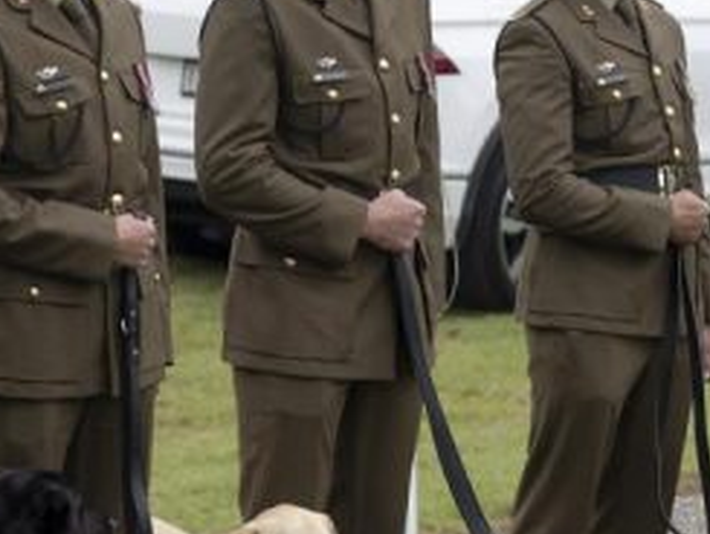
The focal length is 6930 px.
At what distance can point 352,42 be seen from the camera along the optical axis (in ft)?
49.3

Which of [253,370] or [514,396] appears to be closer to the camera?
[253,370]

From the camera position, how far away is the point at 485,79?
28642mm

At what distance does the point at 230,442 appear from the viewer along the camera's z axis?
84.3 ft

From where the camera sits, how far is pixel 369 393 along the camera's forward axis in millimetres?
15385

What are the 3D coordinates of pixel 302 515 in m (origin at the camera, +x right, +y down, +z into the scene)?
(-0.11, 0.50, 14.09)

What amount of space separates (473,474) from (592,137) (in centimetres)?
845

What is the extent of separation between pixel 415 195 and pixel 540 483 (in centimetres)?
99

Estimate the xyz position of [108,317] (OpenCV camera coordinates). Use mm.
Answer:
(-504, 104, 14219)

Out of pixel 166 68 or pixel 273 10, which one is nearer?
pixel 273 10

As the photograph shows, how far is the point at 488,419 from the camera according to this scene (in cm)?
2662

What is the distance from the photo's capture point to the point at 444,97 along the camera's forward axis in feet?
94.1

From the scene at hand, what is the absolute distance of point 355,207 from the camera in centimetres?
1488

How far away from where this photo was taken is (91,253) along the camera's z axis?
45.8 feet

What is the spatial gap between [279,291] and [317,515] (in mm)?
883

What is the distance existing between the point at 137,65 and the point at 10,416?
86cm

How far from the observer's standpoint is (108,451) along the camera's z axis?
47.5 feet

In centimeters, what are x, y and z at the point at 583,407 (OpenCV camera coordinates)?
(53, 33, 1610)

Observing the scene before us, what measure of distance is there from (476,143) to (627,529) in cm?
1212

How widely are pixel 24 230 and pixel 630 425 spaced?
294 centimetres

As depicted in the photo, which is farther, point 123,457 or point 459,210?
point 459,210
